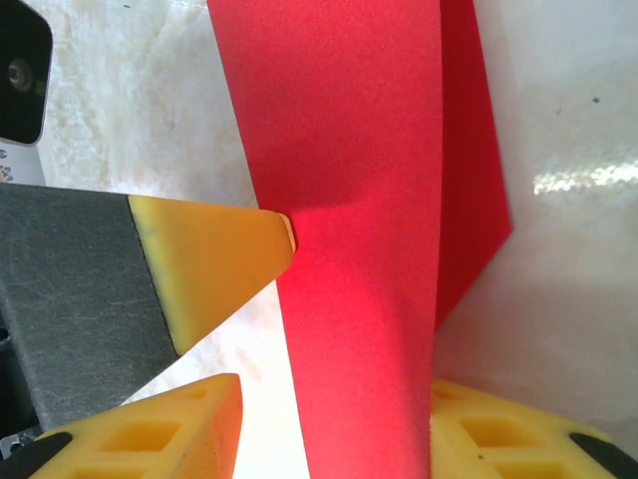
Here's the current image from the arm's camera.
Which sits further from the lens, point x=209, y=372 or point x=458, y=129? point x=209, y=372
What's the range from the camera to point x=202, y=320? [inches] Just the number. 3.3
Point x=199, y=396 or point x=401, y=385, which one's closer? point x=199, y=396
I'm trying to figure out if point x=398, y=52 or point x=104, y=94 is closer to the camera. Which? point x=398, y=52
